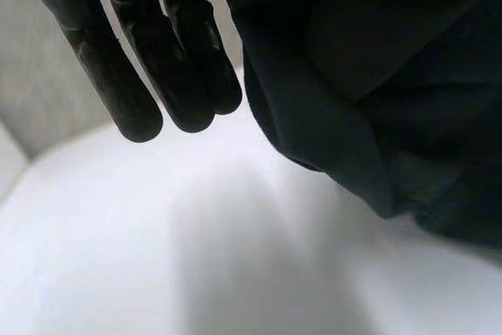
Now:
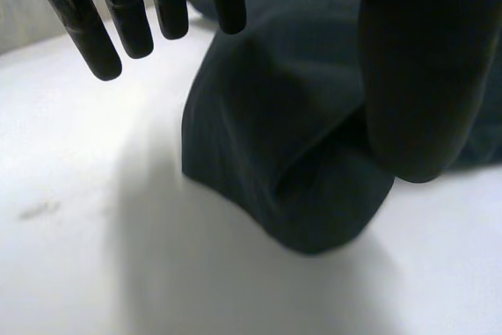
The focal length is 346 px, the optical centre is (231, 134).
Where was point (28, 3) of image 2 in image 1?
[68, 101]
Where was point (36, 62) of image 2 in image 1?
[81, 167]
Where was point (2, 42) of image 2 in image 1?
[45, 141]
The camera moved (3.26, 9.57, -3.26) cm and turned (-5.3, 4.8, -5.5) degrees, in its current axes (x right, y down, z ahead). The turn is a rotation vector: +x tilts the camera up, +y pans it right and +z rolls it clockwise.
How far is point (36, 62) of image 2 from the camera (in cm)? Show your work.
Same point in image 1: (81, 167)
Lens distortion: small
Corrected for the turn = (81, 167) rotated by (5.3, -4.8, 5.5) degrees = (45, 119)
Disparity in y = 119 - 62 = 57 px
Pixels from centre = 119 - 134 = -15 px
Depth = (focal length · move down - pixels from centre · move ahead) / disparity = (346 · 9.57 - (-15) · (-3.26)) / 57 = (3311.22 - 48.9) / 57 = 3262.32 / 57 = 57.2 cm
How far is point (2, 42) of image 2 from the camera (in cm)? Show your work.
Same point in image 1: (45, 141)
Lens distortion: small
Corrected for the turn = (45, 141) rotated by (5.3, -4.8, 5.5) degrees = (7, 88)
Disparity in y = 88 - 42 = 46 px
Pixels from centre = 88 - 134 = -46 px
Depth = (focal length · move down - pixels from centre · move ahead) / disparity = (346 · 9.57 - (-46) · (-3.26)) / 46 = (3311.22 - 149.96) / 46 = 3161.26 / 46 = 68.7 cm
